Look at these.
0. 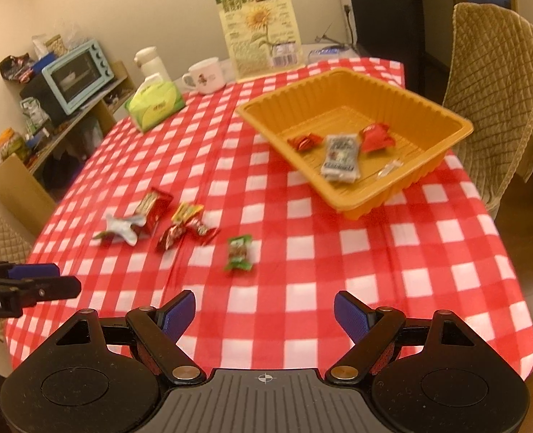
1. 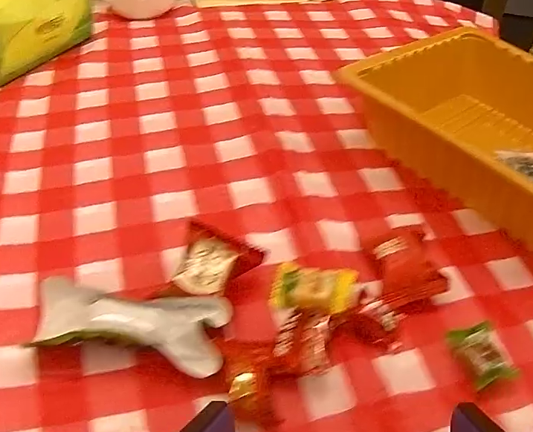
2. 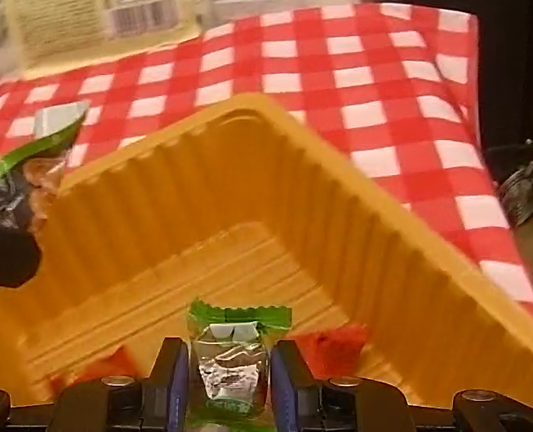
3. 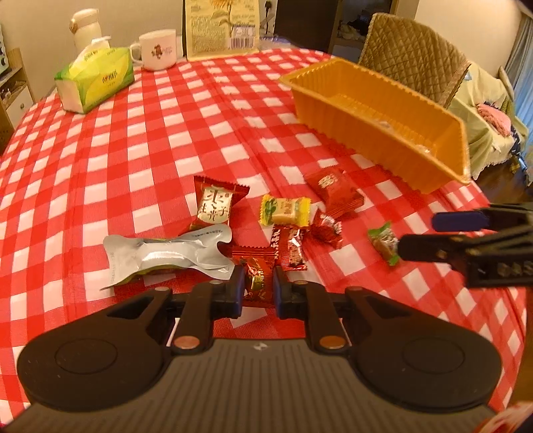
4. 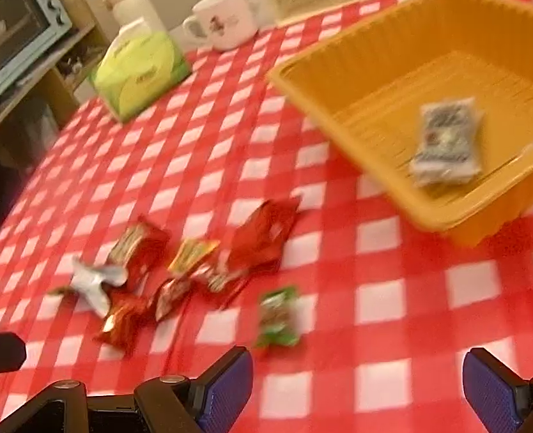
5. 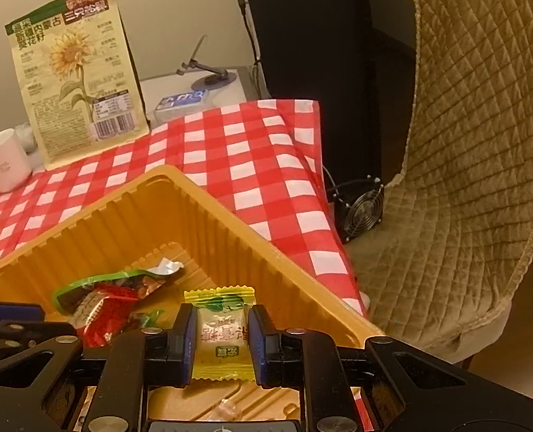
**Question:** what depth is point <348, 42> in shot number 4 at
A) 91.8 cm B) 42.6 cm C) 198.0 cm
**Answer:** B)

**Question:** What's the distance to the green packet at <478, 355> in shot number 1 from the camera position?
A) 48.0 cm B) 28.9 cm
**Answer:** B)

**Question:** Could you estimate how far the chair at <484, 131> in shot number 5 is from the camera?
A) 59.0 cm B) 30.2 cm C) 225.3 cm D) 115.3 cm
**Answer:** A)

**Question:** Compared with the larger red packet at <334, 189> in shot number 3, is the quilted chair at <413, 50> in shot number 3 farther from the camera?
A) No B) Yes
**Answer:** B)

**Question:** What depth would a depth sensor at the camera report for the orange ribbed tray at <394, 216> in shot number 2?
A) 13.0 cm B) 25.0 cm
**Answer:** B)

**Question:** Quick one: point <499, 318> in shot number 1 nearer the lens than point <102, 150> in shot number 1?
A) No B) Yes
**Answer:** B)

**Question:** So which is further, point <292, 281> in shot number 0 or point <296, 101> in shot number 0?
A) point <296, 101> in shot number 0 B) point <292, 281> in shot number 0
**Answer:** A)

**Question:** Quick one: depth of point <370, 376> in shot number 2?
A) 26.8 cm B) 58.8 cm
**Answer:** A)

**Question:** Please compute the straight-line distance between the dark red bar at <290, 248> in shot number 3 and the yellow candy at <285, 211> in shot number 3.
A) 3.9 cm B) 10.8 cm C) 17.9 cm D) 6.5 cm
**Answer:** A)

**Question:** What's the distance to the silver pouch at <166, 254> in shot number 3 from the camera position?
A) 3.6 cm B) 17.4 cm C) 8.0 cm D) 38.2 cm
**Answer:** B)

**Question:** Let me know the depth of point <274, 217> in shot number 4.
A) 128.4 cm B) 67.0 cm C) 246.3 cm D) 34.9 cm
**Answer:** D)

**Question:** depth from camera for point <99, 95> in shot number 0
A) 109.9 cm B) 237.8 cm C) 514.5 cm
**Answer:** A)

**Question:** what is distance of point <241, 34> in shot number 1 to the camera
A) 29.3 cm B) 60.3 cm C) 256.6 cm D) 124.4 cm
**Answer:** B)

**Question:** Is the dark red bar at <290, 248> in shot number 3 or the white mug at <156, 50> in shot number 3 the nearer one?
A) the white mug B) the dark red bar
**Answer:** B)

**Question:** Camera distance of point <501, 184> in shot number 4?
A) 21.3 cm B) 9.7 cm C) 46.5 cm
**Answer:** A)

